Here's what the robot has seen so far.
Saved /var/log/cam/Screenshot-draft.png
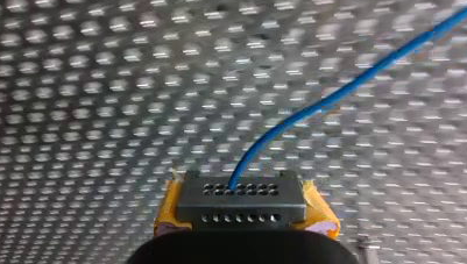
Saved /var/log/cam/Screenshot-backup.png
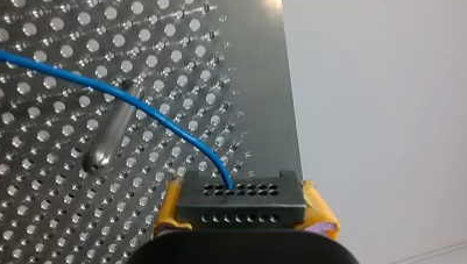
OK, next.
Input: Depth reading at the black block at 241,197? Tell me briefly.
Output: The depth is 12.0 cm.
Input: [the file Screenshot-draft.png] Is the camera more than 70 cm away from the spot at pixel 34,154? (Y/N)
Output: N.
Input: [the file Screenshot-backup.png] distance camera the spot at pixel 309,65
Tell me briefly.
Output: 70.1 cm, roughly.
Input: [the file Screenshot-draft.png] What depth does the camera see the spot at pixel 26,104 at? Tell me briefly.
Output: The spot at pixel 26,104 sits about 26.2 cm away.
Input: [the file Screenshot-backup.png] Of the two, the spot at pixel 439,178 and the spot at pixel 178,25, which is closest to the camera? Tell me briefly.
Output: The spot at pixel 178,25, by the look of it.
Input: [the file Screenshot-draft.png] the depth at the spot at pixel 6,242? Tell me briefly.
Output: 39.5 cm.
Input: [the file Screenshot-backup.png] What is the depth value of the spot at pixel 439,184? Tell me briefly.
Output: Around 117.7 cm.
